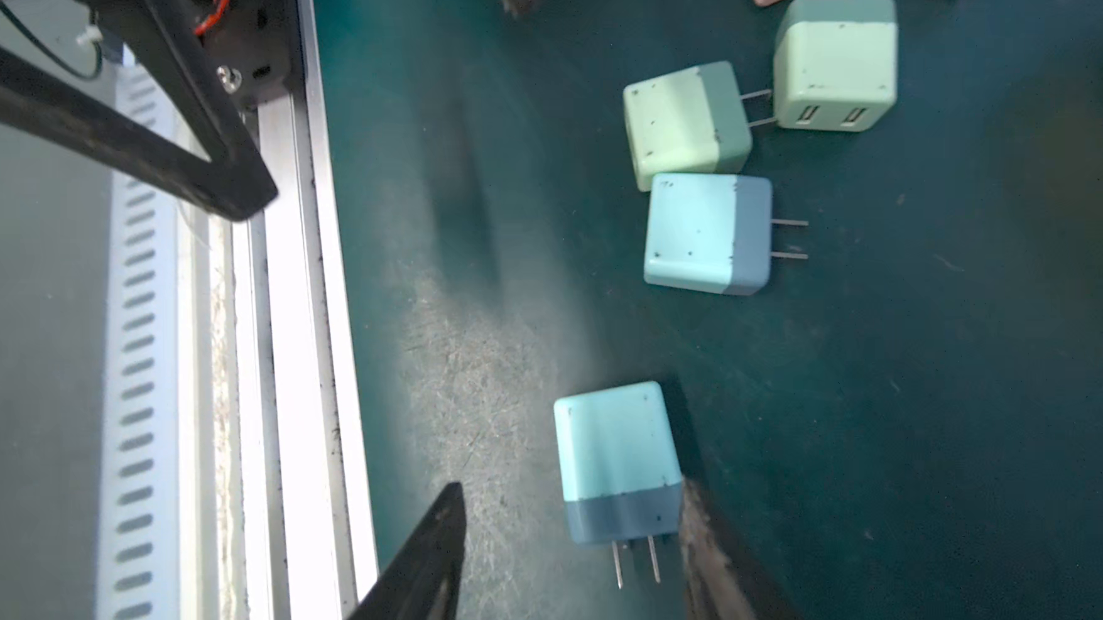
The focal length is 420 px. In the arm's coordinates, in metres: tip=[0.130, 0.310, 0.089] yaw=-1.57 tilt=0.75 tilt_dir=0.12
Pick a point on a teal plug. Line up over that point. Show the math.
Teal plug: at (615, 462)
Where the gripper would land: (593, 479)
Offset right in the picture ≈ 0.008 m
Offset up in the picture ≈ 0.005 m
Picture right, in the arm's axes = (cos(yaw), sin(yaw)) = (cos(-1.57), sin(-1.57)) = (0.001, -1.000)
Picture up, in the arm's axes = (-sin(yaw), cos(yaw)) = (1.000, 0.001)
Move = offset right · picture right + offset up · picture up = 0.008 · (0.001, -1.000) + 0.005 · (1.000, 0.001) = (0.005, -0.008) m
New position = tip + move = (0.130, 0.310) + (0.005, -0.008) = (0.135, 0.302) m
Length of the move = √(0.005² + (-0.008)²) = 0.009 m
Already lined up (within 0.02 m)? 0.009 < 0.02, so yes
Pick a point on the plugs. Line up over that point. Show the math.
Plugs: at (706, 233)
Where the gripper would land: (593, 479)
Offset right in the picture ≈ 0.044 m
Offset up in the picture ≈ 0.082 m
Picture right, in the arm's axes = (cos(yaw), sin(yaw)) = (cos(-1.57), sin(-1.57)) = (0.001, -1.000)
Picture up, in the arm's axes = (-sin(yaw), cos(yaw)) = (1.000, 0.001)
Move = offset right · picture right + offset up · picture up = 0.044 · (0.001, -1.000) + 0.082 · (1.000, 0.001) = (0.082, -0.044) m
New position = tip + move = (0.130, 0.310) + (0.082, -0.044) = (0.212, 0.266) m
Length of the move = √(0.082² + (-0.044)²) = 0.093 m
Already lined up (within 0.02 m)? 0.093 ≥ 0.02, so no
